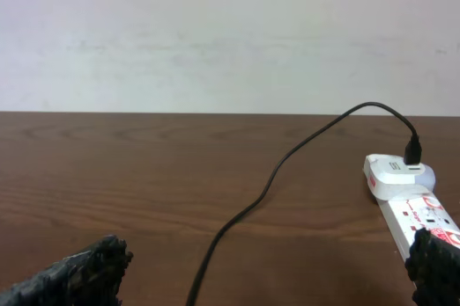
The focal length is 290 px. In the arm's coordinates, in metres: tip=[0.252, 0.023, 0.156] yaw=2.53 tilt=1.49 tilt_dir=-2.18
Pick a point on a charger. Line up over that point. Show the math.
Charger: at (272, 176)
Going straight down, the gripper lands: below the image
Offset right in the image: about 0.009 m
Offset up in the image: about 0.285 m
Image right, in the arm's axes = (cos(yaw), sin(yaw)) = (cos(2.53), sin(2.53)) = (-0.819, 0.574)
Image up, in the arm's axes = (-sin(yaw), cos(yaw)) = (-0.574, -0.819)
Move = offset right * image right + offset up * image up = 0.009 * (-0.819, 0.574) + 0.285 * (-0.574, -0.819) = (-0.171, -0.228) m
New position = tip + move = (0.252, 0.023) + (-0.171, -0.228) = (0.081, -0.205) m
Distance to move = sqrt((-0.171)^2 + (-0.228)^2) = 0.285 m
Lined up already (within 0.02 m)? 0.285 >= 0.02, so no
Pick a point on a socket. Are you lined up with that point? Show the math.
Socket: at (419, 211)
Going straight down, the gripper lands: below the image
Offset right in the image: about 0.169 m
Offset up in the image: about 0.181 m
Image right, in the arm's axes = (cos(yaw), sin(yaw)) = (cos(2.53), sin(2.53)) = (-0.819, 0.574)
Image up, in the arm's axes = (-sin(yaw), cos(yaw)) = (-0.574, -0.819)
Move = offset right * image right + offset up * image up = 0.169 * (-0.819, 0.574) + 0.181 * (-0.574, -0.819) = (-0.242, -0.051) m
New position = tip + move = (0.252, 0.023) + (-0.242, -0.051) = (0.010, -0.028) m
Distance to move = sqrt((-0.242)^2 + (-0.051)^2) = 0.247 m
Lined up (within 0.02 m)? 0.247 >= 0.02, so no
